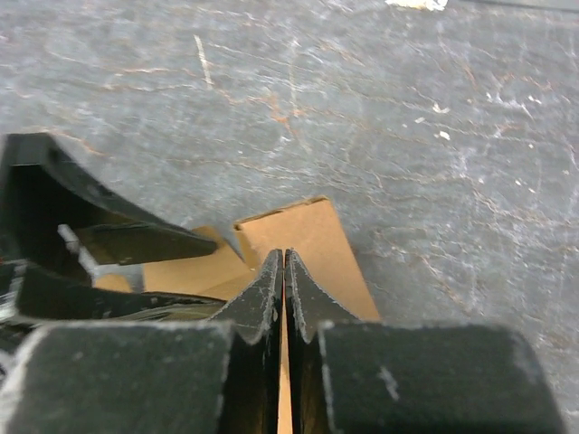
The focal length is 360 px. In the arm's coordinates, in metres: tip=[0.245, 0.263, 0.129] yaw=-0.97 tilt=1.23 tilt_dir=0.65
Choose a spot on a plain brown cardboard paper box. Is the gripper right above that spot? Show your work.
Plain brown cardboard paper box: at (306, 226)
Spot straight below the gripper: (309, 296)
Error right in the image ~ 0.008 m
Error up in the image ~ 0.022 m
Image right, in the arm's axes = (cos(yaw), sin(yaw)) = (cos(-0.97), sin(-0.97)) = (0.565, -0.825)
Image up, in the arm's axes = (-sin(yaw), cos(yaw)) = (0.825, 0.565)
Move = error right * image right + error up * image up = 0.008 * (0.565, -0.825) + 0.022 * (0.825, 0.565) = (0.023, 0.006) m
Target = tip + move = (0.245, 0.263) + (0.023, 0.006) = (0.268, 0.269) m
Distance to move = sqrt(0.023**2 + 0.006**2) = 0.024 m
Lined up (within 0.02 m)? 0.024 >= 0.02, so no
